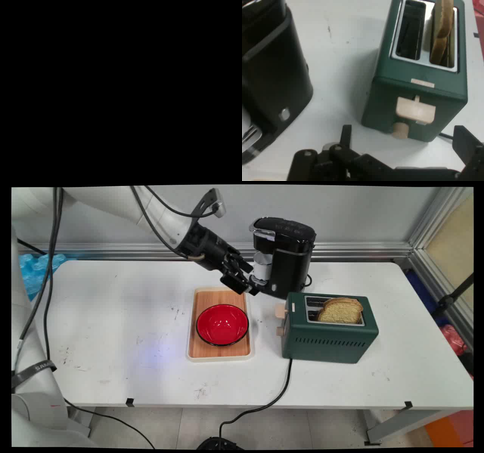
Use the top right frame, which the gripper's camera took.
[request] Give your best guess for how wide the round knob located at column 400, row 130 is. Answer in cm.
[reply] 2.5
